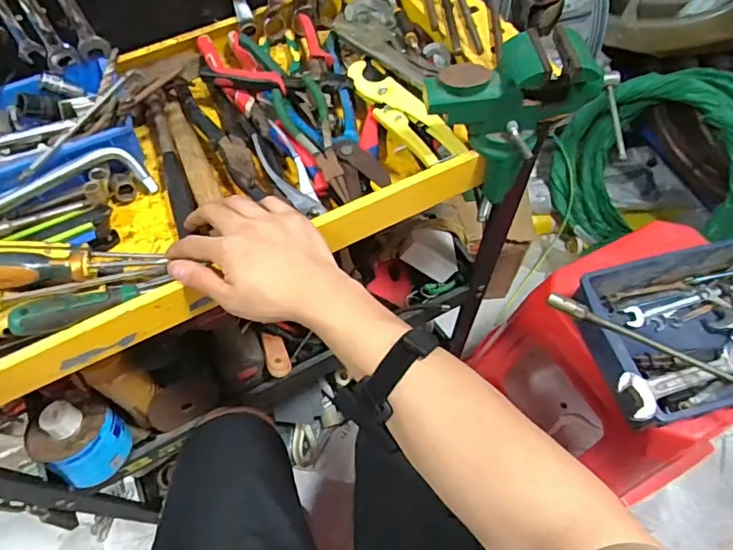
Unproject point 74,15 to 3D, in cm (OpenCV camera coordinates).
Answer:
(-31.1, -27.7, 53.1)

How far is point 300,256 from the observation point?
0.417m

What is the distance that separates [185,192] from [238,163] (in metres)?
0.063

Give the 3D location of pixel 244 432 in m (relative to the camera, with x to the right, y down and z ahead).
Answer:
(-0.141, 0.181, 0.580)

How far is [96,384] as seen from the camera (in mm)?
601

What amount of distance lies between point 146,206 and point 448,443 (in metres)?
0.410

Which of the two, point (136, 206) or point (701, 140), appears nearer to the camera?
point (136, 206)

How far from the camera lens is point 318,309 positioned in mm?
402

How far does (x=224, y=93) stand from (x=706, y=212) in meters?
1.191

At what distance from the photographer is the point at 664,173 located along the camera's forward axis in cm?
142.4

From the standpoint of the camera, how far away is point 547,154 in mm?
1324

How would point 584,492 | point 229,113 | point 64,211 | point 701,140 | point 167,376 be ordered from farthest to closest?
point 701,140, point 167,376, point 229,113, point 64,211, point 584,492

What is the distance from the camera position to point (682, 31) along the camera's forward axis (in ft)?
3.709

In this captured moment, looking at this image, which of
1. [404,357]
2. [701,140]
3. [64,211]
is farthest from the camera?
[701,140]

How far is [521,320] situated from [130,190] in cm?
65.5

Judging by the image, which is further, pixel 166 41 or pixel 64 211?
pixel 166 41

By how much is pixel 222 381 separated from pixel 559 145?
1.046 metres

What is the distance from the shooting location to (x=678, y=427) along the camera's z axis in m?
0.669

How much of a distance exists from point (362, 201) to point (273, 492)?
328 millimetres

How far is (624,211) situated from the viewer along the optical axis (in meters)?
1.397

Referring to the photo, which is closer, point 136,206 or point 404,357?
point 404,357

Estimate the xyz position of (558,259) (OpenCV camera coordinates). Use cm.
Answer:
(52.7, -4.3, 141.0)

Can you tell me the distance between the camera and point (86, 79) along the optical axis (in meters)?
0.595
